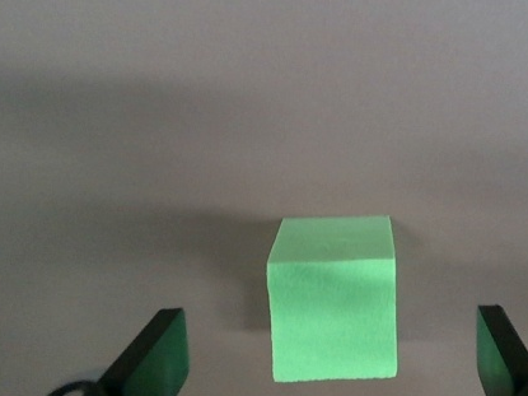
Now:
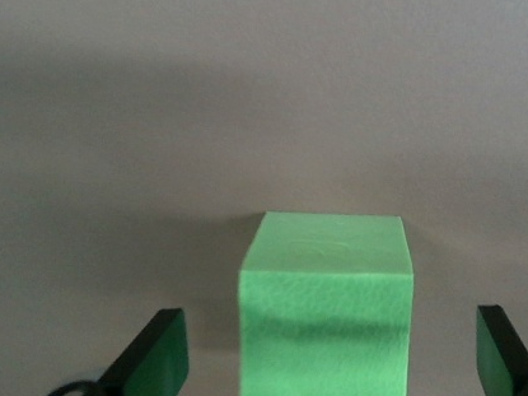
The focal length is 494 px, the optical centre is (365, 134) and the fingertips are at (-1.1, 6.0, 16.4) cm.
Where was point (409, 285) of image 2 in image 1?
[392, 267]
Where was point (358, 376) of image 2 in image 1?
[359, 337]
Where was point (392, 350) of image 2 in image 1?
[383, 317]
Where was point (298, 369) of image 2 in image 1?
[314, 335]
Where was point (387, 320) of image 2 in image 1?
[378, 294]
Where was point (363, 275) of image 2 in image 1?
[358, 261]
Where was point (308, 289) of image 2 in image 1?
[318, 274]
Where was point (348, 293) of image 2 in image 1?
[348, 275]
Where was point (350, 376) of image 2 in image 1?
[353, 338]
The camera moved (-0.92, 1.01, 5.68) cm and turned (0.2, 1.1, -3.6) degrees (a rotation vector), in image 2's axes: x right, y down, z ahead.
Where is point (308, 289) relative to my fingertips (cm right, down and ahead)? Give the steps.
Same point in image 1: (318, 274)
Lens distortion: small, but the parallax is too slight for a reliable depth
Estimated depth ~ 15.4 cm
Right of the camera = (x - centre x) * depth / focal length = (308 - 365) * 15.4 / 494 = -1.8 cm
Down from the camera = (y - centre y) * depth / focal length = (289 - 134) * 15.4 / 494 = 4.8 cm
Offset = (right, down, depth) - fingertips = (-1.8, 4.8, 15.4) - (-1.1, 6.0, 16.4) = (-0.7, -1.2, -1.0) cm
Would the fingertips close on that exact spot? maybe
